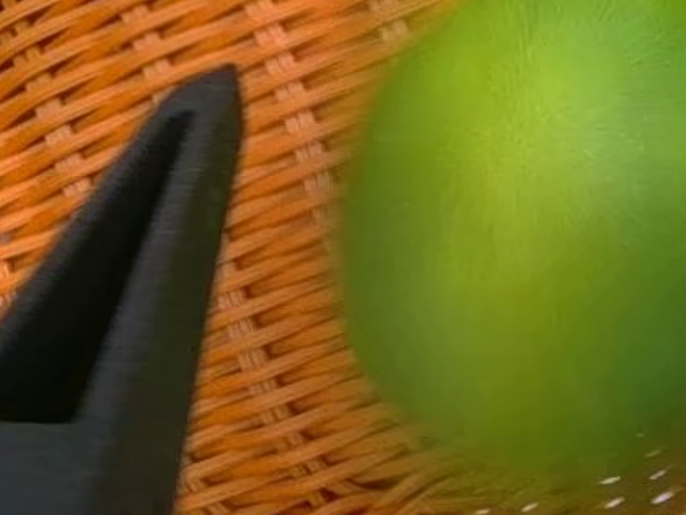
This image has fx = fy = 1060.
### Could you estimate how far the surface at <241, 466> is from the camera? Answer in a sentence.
By my estimate, the surface at <241, 466> is 213mm from the camera.

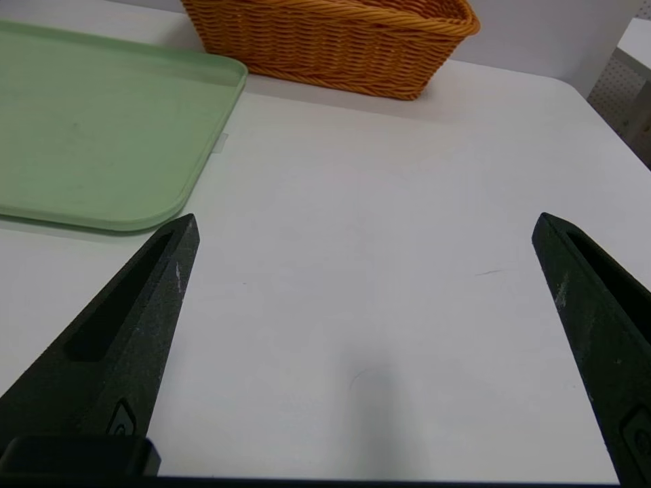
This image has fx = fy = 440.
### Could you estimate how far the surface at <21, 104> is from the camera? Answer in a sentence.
By my estimate, the surface at <21, 104> is 332mm from the camera.

